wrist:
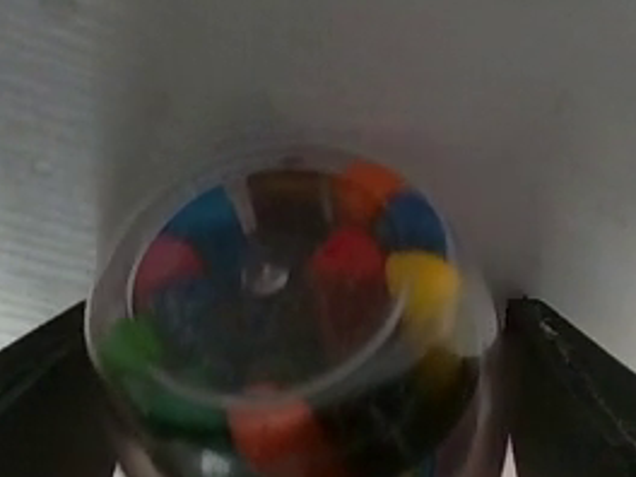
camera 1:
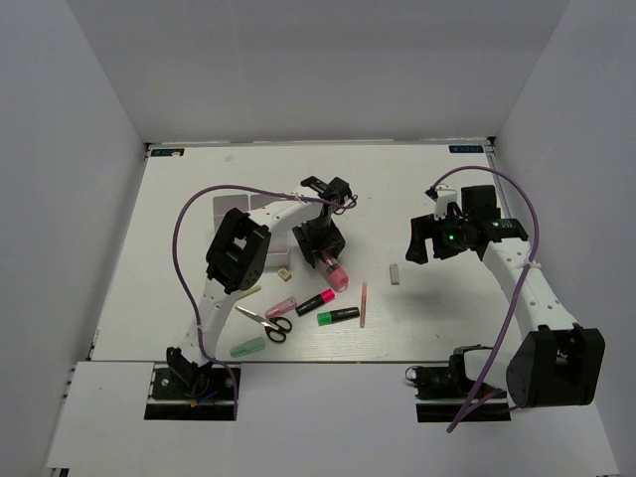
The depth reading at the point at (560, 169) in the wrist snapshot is 4.9 inches.
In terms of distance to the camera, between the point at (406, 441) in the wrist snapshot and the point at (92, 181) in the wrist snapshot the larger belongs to the point at (92, 181) in the wrist snapshot.
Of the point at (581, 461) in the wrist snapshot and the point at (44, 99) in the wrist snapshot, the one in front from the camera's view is the point at (581, 461) in the wrist snapshot.
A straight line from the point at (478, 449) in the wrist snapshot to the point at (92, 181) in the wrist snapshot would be 2.5 inches long.
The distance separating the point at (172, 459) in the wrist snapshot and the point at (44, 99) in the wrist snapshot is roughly 1.9 inches.
